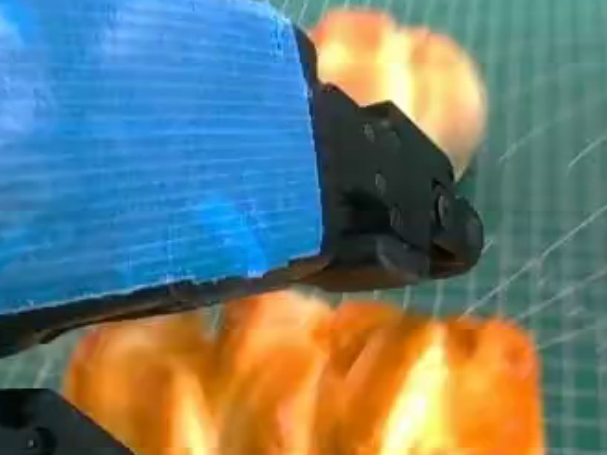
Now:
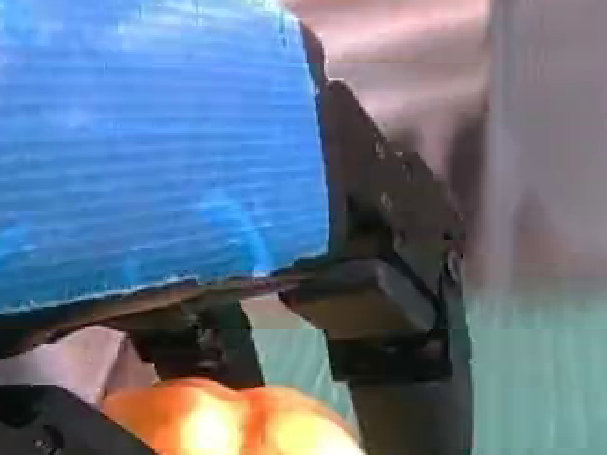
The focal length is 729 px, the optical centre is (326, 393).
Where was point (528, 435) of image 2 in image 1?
out of view
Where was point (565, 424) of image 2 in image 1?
out of view
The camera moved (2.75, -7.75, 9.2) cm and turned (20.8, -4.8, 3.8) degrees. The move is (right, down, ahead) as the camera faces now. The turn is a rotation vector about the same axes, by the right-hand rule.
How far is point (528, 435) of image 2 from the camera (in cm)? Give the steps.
Match in image 1: out of view, so can't triangulate
Depth ≈ 27.0 cm
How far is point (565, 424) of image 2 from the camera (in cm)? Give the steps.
Match in image 1: out of view, so can't triangulate
Depth ≈ 27.1 cm
